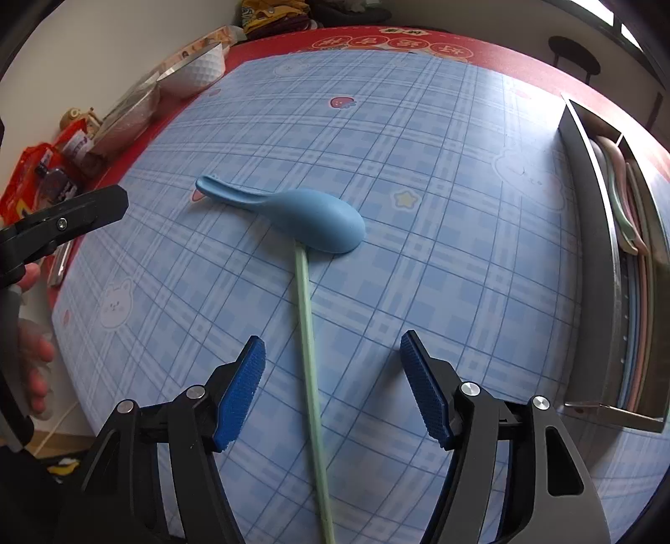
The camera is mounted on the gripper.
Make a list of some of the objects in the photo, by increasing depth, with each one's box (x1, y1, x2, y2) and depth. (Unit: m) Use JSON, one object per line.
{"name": "green chopstick", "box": [295, 241, 335, 544], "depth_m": 0.127}
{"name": "blue spoon", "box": [196, 175, 365, 254], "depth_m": 0.142}

